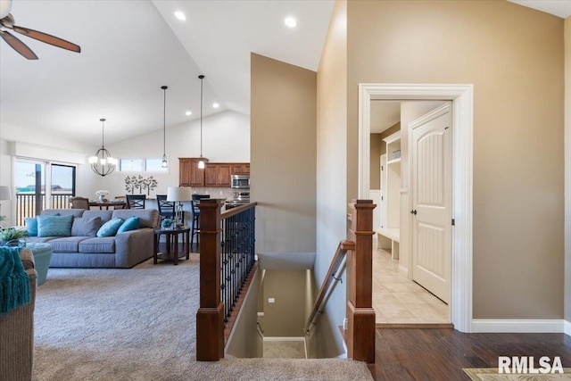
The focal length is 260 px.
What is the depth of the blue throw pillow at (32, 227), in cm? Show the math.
Opposite edges: (31, 217), (32, 236)
Real size: about 34.7 cm
Size in pixels = sqrt((32 - 31)^2 + (236 - 217)^2) = 19 px
Distance = focal length * real size / size in pixels = 260 * 34.7 / 19 = 474.8 cm
